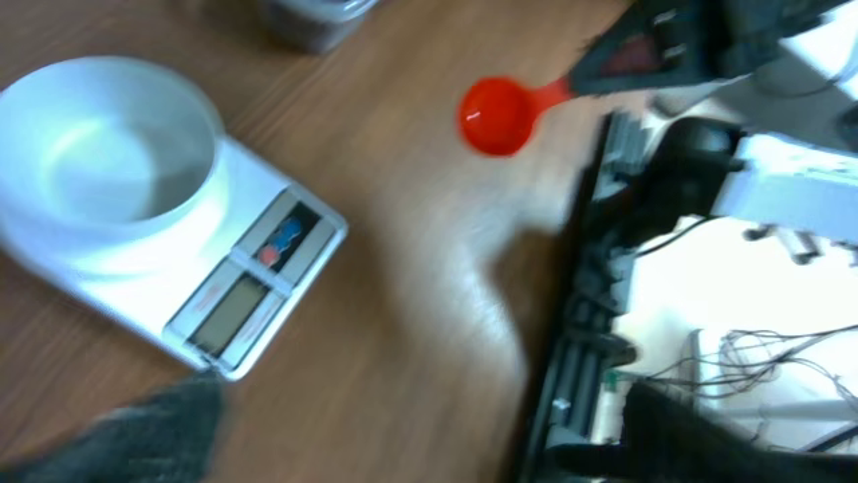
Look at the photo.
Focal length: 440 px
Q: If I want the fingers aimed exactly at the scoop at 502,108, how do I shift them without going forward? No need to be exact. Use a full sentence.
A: In the wrist camera view, aligning the jaws with the scoop at 502,108 takes a move of 5 centimetres to the right and 2 centimetres up.
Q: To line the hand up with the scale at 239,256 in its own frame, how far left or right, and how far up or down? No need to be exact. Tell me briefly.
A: Move 14 centimetres to the left and 8 centimetres down.
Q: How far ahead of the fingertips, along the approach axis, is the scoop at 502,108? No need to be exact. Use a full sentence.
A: The scoop at 502,108 lies ahead of the gripper tips, along the gripper axis, by 26 centimetres.
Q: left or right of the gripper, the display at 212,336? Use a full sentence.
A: To reach the display at 212,336, the hand has to go left.
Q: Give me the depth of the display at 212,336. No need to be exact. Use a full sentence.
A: Along the camera's viewing axis, the display at 212,336 is 30 centimetres out.
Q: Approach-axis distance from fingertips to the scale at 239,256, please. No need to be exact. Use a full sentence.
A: The axial distance from the jaws to the scale at 239,256 is 22 centimetres.
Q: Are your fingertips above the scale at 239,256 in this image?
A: No.
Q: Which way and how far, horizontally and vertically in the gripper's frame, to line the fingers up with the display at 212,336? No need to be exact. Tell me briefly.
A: Shift 15 centimetres to the left and 12 centimetres down.
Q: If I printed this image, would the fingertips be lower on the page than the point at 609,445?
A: No.
